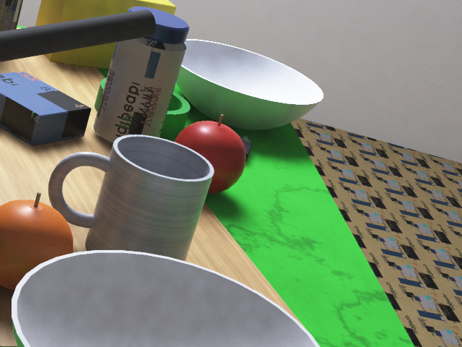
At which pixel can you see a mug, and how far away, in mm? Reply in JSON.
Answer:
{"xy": [140, 196], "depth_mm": 704}

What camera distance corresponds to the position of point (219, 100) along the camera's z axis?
1057 mm

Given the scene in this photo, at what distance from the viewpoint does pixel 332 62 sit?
13.926ft

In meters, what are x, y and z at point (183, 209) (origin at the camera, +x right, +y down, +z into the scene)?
(-0.033, 0.025, 0.714)

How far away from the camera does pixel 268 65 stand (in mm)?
1202

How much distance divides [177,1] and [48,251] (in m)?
3.55

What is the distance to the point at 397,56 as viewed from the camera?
425.0 cm

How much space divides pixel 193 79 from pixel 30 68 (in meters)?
0.17

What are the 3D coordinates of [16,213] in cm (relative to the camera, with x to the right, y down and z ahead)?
(-13.3, 2.5, 64.3)

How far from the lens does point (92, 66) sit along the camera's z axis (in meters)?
1.14

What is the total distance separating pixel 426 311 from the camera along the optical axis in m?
2.96

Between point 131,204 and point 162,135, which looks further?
point 162,135

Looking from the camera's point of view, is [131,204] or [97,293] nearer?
[97,293]

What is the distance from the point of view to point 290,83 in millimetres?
1185

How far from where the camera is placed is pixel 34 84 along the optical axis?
943 mm

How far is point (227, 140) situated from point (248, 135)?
213mm

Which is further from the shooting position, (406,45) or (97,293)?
(406,45)

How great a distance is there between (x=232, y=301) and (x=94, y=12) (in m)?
0.54

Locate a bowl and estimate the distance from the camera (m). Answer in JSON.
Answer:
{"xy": [246, 80], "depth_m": 1.199}
